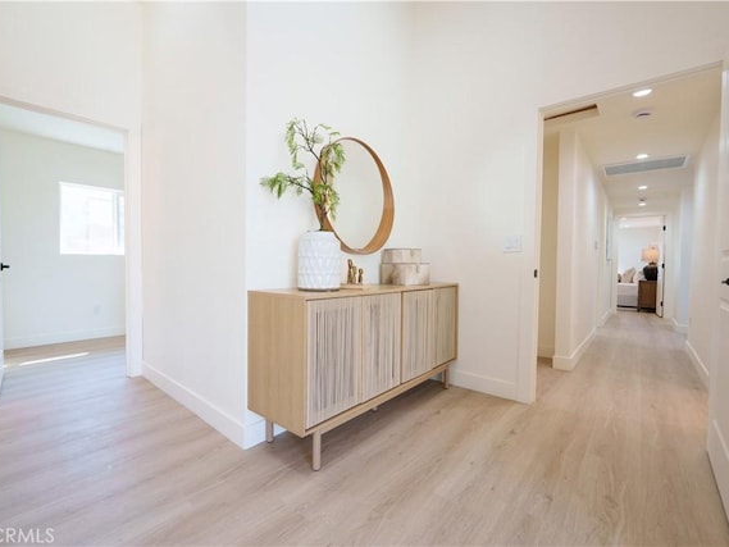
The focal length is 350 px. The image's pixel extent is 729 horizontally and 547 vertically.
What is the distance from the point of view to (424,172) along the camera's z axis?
2.82 metres

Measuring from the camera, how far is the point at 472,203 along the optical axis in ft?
8.47

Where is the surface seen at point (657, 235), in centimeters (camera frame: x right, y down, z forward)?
(877, -115, 1046)

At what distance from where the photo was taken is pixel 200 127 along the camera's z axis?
204 centimetres

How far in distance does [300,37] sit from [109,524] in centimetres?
242

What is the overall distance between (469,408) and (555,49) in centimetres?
239

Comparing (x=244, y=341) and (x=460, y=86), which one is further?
(x=460, y=86)

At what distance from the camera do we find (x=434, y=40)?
9.06ft

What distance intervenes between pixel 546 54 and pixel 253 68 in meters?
1.88

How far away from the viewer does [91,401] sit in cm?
224

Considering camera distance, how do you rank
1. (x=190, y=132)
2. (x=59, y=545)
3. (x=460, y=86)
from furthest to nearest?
(x=460, y=86) → (x=190, y=132) → (x=59, y=545)

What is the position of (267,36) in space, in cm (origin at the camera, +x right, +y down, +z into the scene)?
(-51, -124, 180)

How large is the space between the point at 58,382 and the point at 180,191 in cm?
180

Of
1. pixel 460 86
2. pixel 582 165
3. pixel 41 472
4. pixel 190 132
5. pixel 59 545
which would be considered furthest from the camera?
pixel 582 165

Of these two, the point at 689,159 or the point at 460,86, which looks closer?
the point at 460,86

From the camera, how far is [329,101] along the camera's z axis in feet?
7.13

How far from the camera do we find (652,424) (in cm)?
206

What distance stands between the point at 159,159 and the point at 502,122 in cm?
245

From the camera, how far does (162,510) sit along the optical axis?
1.29 metres

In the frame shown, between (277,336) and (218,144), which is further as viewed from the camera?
(218,144)

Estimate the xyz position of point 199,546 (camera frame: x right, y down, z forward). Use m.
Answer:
(-0.54, 0.89, 1.12)

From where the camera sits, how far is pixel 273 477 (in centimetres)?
151

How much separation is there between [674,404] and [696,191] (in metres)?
3.00
